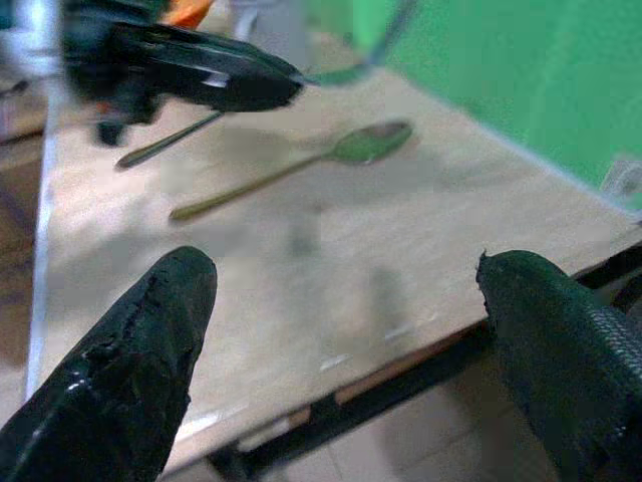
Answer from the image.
* **estimated depth of point [301, 199]:** 27 cm.
* **point [508, 367] depth:** 9 cm.
* **nearer item, point [397, 305] vs point [585, 409]:** Point [585, 409].
* **point [132, 18] distance from lens:** 17 cm.
* **3D dist point [508, 367] to point [301, 199]:** 20 cm.
* **point [544, 297] depth from viewpoint:** 7 cm.
* **lens-to-point [115, 183] distance:** 31 cm.
